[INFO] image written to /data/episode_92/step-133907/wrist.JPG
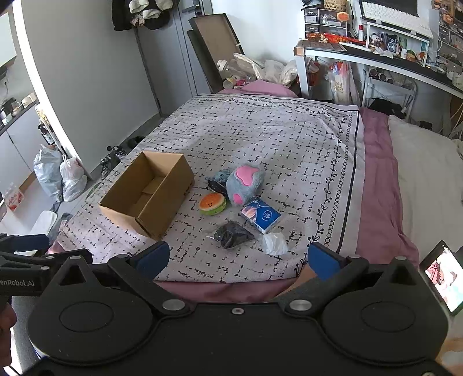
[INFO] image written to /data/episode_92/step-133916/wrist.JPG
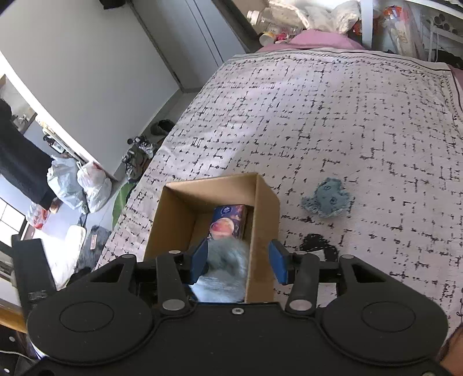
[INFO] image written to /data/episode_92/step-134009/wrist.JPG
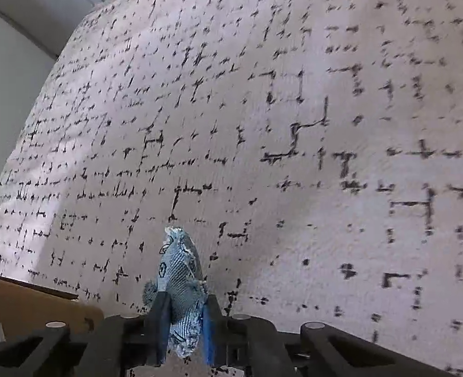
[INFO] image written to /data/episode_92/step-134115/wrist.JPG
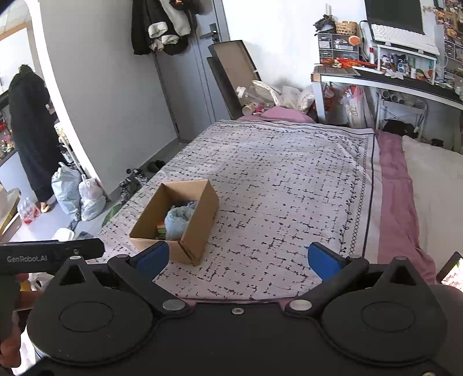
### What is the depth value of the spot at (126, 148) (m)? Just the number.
1.588

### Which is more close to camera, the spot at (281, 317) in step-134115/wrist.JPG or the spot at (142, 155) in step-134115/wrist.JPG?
spot at (281, 317) in step-134115/wrist.JPG

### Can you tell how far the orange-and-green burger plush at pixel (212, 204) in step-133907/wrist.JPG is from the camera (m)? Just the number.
0.461

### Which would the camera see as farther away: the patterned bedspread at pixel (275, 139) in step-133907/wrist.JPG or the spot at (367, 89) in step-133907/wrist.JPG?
spot at (367, 89) in step-133907/wrist.JPG

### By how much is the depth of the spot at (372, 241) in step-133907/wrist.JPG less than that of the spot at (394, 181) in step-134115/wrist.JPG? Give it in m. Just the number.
0.148

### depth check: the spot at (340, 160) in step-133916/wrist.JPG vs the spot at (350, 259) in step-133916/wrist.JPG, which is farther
spot at (340, 160) in step-133916/wrist.JPG

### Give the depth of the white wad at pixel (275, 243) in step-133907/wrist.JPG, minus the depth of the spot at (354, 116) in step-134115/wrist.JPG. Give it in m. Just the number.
-0.640

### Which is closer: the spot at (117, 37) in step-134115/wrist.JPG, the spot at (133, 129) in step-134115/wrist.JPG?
spot at (117, 37) in step-134115/wrist.JPG

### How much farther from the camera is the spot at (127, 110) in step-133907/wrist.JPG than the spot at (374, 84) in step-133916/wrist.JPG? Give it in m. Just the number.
1.197

